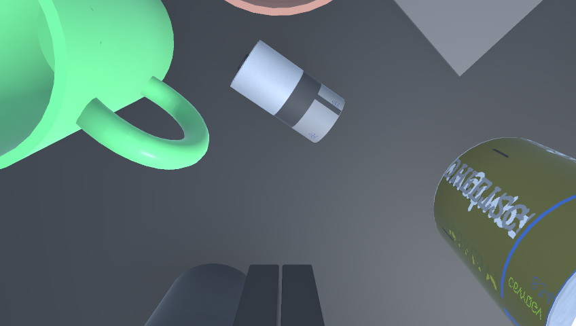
Compute the distance along the gripper's forward axis from the finger tips to the battery at (287,92). Answer in a sentence.
The remaining forward travel before the fingers are even with the battery at (287,92) is 0.072 meters.

Relative to the gripper, how far over to the left or right is the battery at (287,92)? Answer in a sentence.
I need to move sideways to line up with the battery at (287,92), and the move is 0.002 meters to the right.

From the gripper's perspective, how far above or below its aim is the can at (514,227)? Answer in a sentence.
The vertical component of the can at (514,227)'s offset from the gripper axis, in the wrist image, is 0.005 meters up.

Is the mug at (87,73) less than 0.06 meters from where the fingers end?
Nope

Fingertips to point (439,187), what's the distance? Answer in a sentence.
Measured from the fingertips, point (439,187) is 0.126 meters away.

